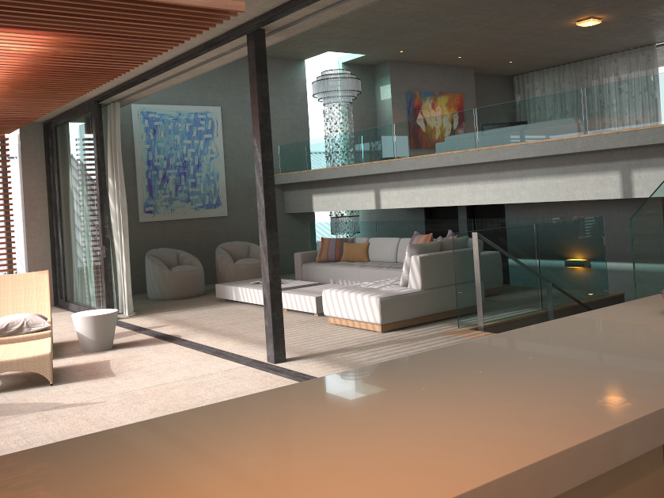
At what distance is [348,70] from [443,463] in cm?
1323

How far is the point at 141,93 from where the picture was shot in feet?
29.5

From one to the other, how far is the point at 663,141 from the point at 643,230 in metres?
2.42

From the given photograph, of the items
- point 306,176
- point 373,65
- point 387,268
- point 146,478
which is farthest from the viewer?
point 373,65

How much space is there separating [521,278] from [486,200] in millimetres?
2080

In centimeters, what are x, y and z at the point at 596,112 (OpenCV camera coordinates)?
(309, -161, 817)

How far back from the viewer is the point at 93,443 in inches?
60.9

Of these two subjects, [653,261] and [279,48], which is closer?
[653,261]

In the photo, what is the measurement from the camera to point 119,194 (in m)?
9.38

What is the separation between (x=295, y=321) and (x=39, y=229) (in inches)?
204

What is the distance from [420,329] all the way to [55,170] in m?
6.50

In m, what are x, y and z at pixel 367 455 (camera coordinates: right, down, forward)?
(0.07, 0.40, 1.38)

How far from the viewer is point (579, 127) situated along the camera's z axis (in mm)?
8364

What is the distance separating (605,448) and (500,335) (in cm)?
99

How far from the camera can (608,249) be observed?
33.4 ft

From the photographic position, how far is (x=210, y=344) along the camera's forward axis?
23.7 ft

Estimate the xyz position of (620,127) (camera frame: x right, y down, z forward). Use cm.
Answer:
(328, -138, 796)

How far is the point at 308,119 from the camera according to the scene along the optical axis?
14.1 meters

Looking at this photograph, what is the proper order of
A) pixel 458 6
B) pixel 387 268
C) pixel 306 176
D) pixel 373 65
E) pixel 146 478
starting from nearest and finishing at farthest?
pixel 146 478 < pixel 387 268 < pixel 458 6 < pixel 306 176 < pixel 373 65

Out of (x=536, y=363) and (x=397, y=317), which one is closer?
(x=536, y=363)

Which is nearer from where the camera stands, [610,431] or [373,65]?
[610,431]

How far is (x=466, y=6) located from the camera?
10.8 metres

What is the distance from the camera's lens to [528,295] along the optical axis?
797cm
